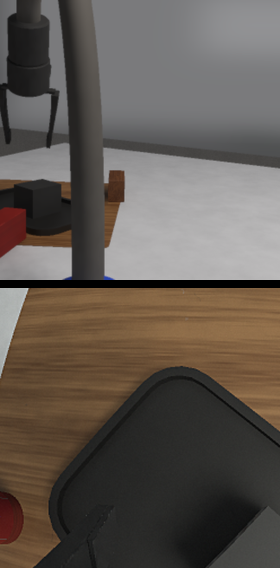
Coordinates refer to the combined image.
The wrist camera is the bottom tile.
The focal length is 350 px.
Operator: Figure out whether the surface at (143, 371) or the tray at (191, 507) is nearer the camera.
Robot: The tray at (191, 507).
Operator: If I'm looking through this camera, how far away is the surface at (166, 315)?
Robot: 0.299 m.
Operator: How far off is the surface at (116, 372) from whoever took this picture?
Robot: 0.298 m.
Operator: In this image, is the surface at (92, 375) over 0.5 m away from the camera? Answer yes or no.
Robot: No.
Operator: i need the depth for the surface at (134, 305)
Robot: 0.311 m.
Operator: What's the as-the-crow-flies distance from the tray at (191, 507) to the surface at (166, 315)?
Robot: 0.164 m.
